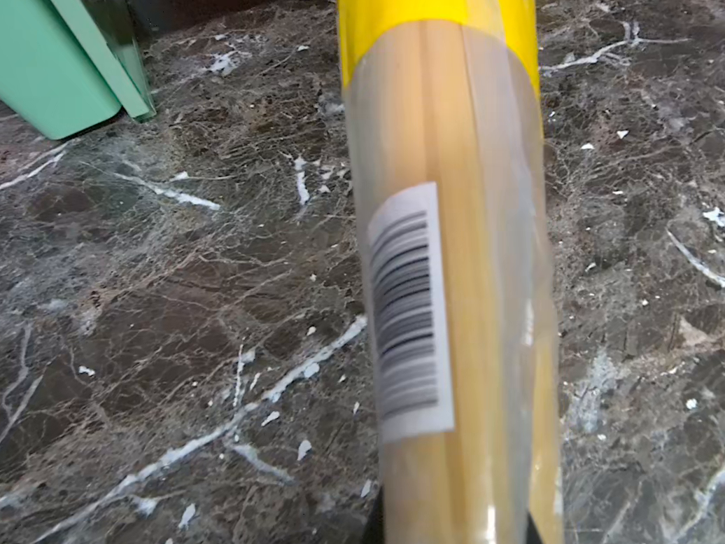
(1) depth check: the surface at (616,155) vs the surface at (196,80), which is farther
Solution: The surface at (196,80).
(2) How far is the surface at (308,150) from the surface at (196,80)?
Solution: 12.3 cm.
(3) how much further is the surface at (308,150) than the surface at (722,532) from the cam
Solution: 15.1 cm.
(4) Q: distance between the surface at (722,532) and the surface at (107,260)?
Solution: 35.2 cm.
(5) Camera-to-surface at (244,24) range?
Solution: 42.3 cm.
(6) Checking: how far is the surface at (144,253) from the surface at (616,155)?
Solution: 30.6 cm.
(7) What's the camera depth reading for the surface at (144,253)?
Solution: 31.8 cm.
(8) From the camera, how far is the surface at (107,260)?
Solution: 32.1 cm.
